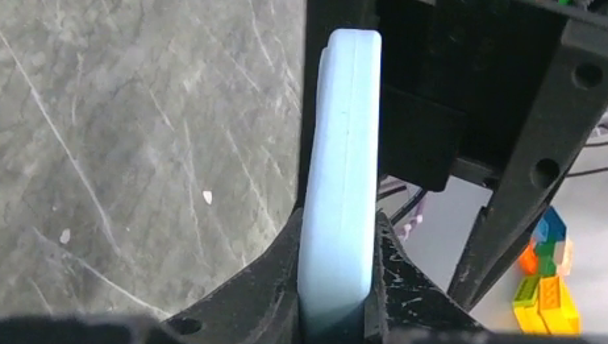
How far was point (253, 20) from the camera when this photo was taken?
49.5cm

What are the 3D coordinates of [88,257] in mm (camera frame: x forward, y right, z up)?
(319, -114, -45)

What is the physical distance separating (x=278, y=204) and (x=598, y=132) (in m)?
0.539

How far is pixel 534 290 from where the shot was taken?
849 millimetres

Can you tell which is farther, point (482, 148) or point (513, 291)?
point (513, 291)

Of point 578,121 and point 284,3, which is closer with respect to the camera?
point 578,121

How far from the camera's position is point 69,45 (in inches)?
13.52

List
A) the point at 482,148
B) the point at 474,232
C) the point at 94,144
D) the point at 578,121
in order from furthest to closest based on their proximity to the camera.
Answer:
the point at 94,144
the point at 482,148
the point at 474,232
the point at 578,121

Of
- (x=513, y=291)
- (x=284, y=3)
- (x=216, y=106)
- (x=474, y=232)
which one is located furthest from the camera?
(x=513, y=291)

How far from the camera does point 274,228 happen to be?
44.6 centimetres

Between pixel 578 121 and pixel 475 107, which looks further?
pixel 475 107

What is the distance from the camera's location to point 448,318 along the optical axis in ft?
0.257

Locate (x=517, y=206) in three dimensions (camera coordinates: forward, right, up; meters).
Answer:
(0.174, 0.068, -0.011)

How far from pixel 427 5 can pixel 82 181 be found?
0.225 meters

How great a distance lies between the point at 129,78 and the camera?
14.68 inches

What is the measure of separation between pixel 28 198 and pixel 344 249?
255mm

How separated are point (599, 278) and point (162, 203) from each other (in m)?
1.149

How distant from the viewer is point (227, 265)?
39.6 cm

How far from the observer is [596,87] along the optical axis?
15.3cm

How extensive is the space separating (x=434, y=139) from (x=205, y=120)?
0.238 meters

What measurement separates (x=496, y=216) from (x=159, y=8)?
0.313 m

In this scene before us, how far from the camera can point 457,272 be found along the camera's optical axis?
7.16 inches

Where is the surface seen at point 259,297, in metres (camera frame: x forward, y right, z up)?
(0.090, -0.007, -0.019)
